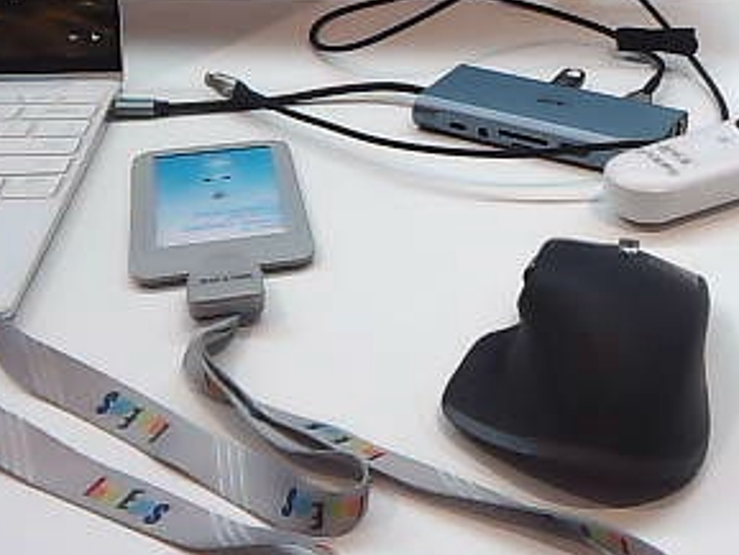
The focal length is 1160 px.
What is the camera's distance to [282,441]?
36.1 cm

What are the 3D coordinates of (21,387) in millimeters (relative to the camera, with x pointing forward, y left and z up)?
(398, 110, -34)

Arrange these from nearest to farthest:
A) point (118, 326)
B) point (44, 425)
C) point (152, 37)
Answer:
point (44, 425) → point (118, 326) → point (152, 37)

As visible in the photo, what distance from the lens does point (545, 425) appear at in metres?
0.34

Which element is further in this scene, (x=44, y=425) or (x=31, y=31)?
(x=31, y=31)

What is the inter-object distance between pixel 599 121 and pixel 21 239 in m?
0.25

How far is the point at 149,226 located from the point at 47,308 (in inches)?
2.26

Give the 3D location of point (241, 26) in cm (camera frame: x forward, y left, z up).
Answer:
(67.2, 7.4, 14.4)

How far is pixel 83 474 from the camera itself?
0.36 m

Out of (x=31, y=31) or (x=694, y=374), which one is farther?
(x=31, y=31)

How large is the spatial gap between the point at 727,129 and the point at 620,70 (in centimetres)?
13.1

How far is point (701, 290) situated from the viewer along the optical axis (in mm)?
370

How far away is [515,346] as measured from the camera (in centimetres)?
36.1

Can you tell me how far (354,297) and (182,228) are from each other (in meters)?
0.08

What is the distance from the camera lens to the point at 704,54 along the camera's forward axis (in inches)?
24.48

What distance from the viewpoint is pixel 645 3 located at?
26.38 inches

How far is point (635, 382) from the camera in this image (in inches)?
13.27
